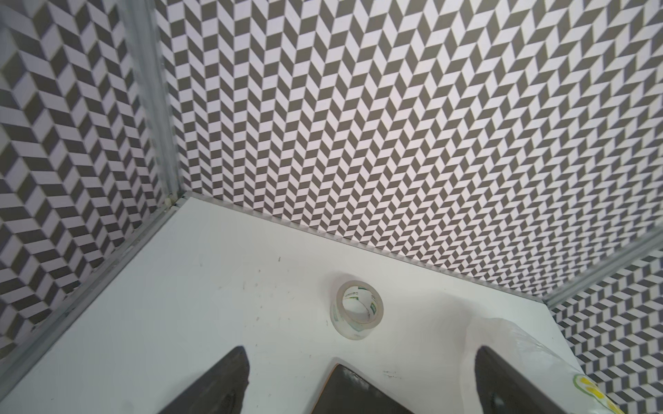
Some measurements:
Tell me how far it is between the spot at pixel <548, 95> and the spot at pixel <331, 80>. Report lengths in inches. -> 15.4 in
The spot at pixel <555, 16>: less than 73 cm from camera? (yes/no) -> yes
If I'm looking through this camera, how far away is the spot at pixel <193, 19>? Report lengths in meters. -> 0.353 m
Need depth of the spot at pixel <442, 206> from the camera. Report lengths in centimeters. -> 58.5 cm
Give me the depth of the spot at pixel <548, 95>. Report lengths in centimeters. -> 41.8 cm
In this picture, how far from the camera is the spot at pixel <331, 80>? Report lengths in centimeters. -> 40.8 cm
